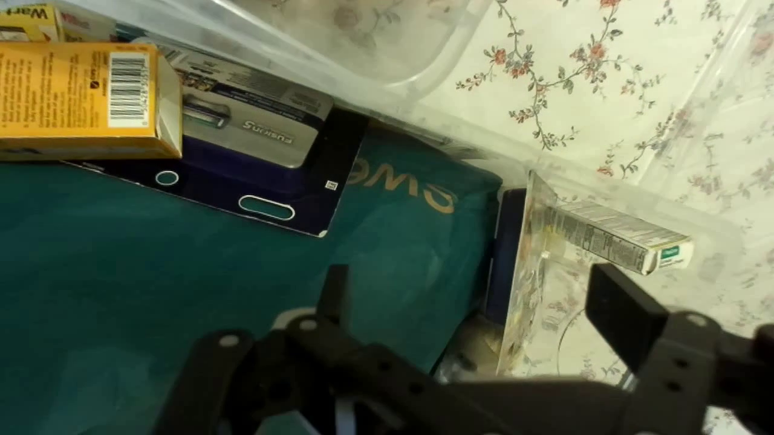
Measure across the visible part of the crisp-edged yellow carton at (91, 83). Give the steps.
Actual span ~ 6.0 cm
Opposite edges: (91, 42), (91, 159)
Span in pixels = 159 - 42 = 117 px
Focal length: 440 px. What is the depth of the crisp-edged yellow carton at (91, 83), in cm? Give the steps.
Depth = focal length * actual span / span in pixels = 440 * 6.0 / 117 = 22.6 cm
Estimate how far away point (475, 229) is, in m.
0.29
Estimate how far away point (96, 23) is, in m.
0.23
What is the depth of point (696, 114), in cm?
54.3
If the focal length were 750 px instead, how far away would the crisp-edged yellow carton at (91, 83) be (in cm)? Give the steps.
Depth = focal length * actual span / span in pixels = 750 * 6.0 / 117 = 38.5 cm
